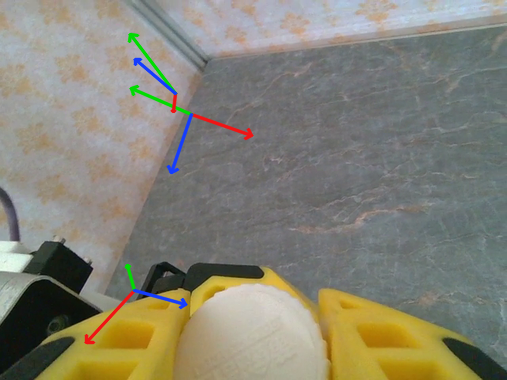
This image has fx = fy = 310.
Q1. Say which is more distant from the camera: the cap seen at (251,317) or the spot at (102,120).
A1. the spot at (102,120)

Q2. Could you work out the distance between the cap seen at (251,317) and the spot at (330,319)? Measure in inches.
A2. ~0.8in

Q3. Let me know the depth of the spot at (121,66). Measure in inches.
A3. ~24.6in

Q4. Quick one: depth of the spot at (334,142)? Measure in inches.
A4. ~17.7in

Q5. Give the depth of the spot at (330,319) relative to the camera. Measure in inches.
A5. ~3.0in

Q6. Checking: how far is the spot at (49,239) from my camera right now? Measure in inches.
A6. ~23.0in

